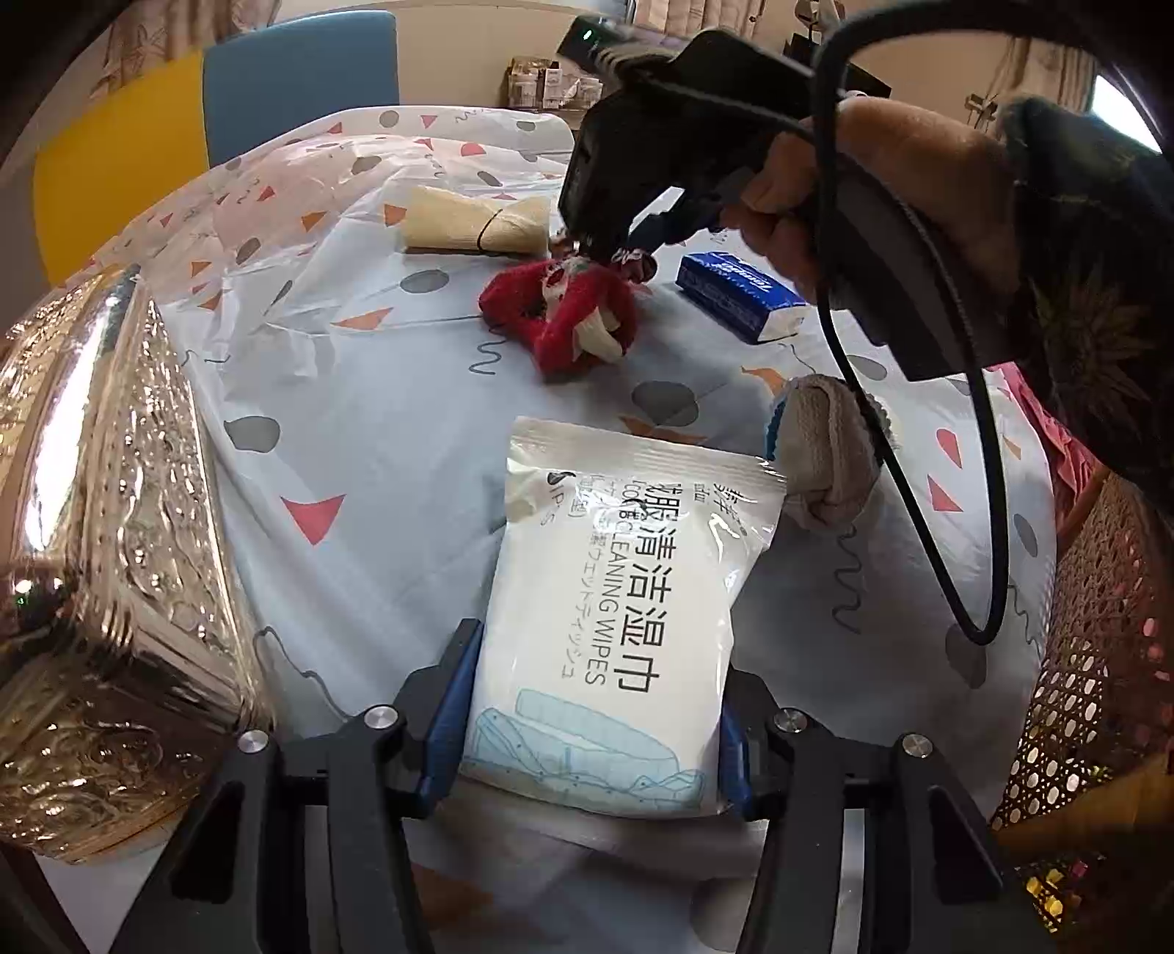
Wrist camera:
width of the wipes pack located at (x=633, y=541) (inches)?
2.1 inches

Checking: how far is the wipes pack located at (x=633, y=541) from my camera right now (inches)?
4.1 inches

